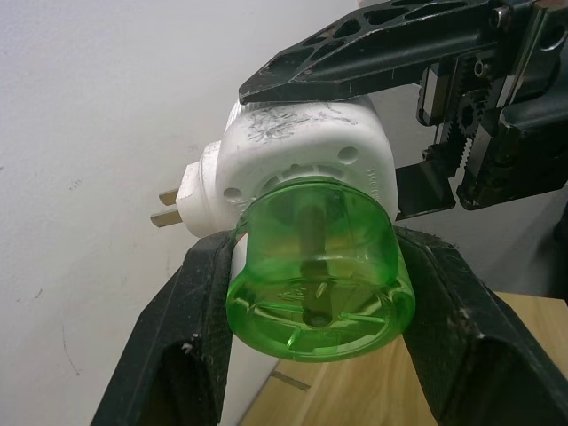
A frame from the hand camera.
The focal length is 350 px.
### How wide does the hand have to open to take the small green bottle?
35 millimetres

